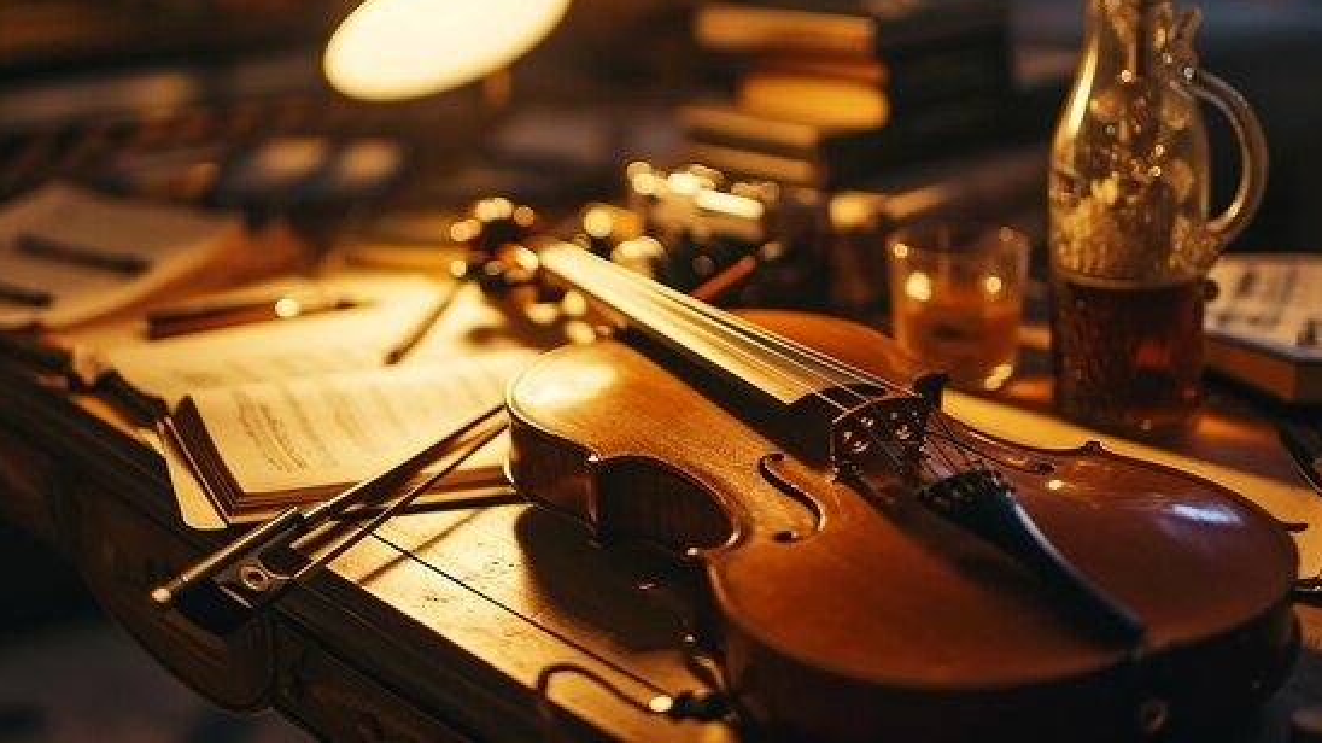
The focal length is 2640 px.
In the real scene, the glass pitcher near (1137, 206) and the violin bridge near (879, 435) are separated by 0.198 metres, point to point.
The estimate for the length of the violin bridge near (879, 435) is 0.041 metres.
